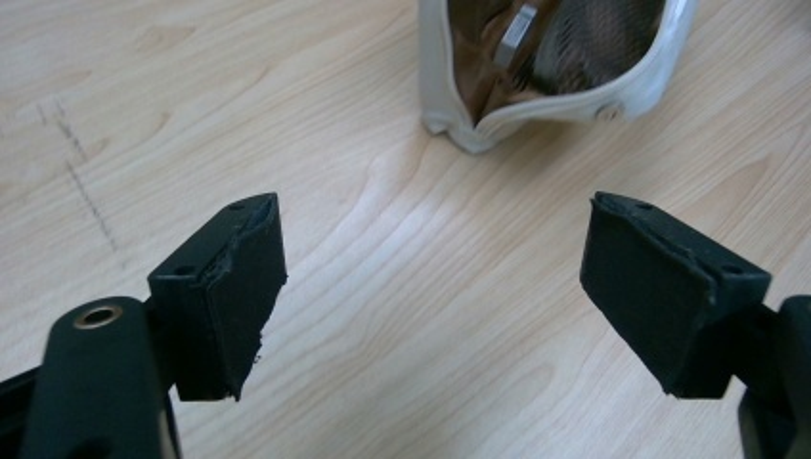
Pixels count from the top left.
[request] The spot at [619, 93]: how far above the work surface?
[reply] 2.7 inches.
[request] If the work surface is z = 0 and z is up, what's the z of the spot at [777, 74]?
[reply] 0.0 inches.
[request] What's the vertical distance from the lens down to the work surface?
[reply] 6.9 inches.
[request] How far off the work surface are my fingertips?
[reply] 3.3 inches.
